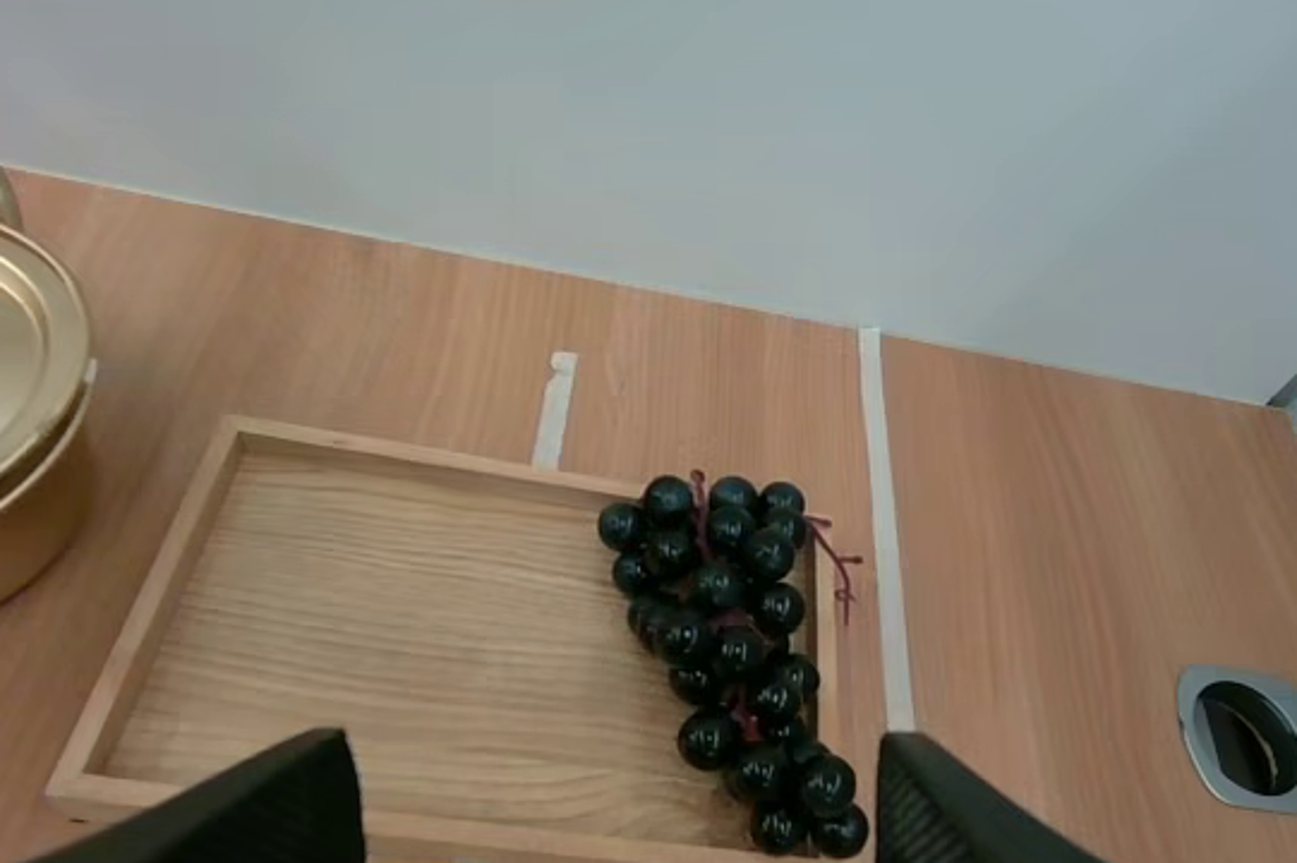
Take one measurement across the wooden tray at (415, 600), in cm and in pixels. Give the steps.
Actual span ≈ 15.8 cm
Edges: (442, 853), (487, 460)
Span in pixels = √((487 - 442)² + (853 - 460)²) = 396 px
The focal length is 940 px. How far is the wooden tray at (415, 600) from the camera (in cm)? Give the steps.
Distance = focal length × actual span / span in pixels = 940 × 15.8 / 396 = 37.5 cm
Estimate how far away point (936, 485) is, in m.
0.472
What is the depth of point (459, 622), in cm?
36.8
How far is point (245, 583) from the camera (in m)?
0.358
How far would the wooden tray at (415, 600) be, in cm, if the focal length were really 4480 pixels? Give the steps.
Distance = focal length × actual span / span in pixels = 4480 × 15.8 / 396 = 178.7 cm
